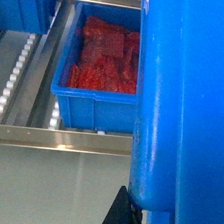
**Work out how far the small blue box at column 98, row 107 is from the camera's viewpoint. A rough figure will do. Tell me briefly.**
Roughly 31 inches.

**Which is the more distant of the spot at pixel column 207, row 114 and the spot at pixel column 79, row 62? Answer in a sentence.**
It would be the spot at pixel column 79, row 62.

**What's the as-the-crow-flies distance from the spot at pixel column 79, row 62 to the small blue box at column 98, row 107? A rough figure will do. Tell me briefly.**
About 8 inches, straight-line.

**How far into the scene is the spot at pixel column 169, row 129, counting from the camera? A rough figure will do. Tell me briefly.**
Looks like 3 inches.

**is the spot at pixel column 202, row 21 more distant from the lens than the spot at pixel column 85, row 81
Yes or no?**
No

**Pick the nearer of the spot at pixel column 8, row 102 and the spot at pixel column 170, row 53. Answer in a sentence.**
That's the spot at pixel column 170, row 53.

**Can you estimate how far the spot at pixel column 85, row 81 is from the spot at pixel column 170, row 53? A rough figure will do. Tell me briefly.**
Best guess: 31 inches.

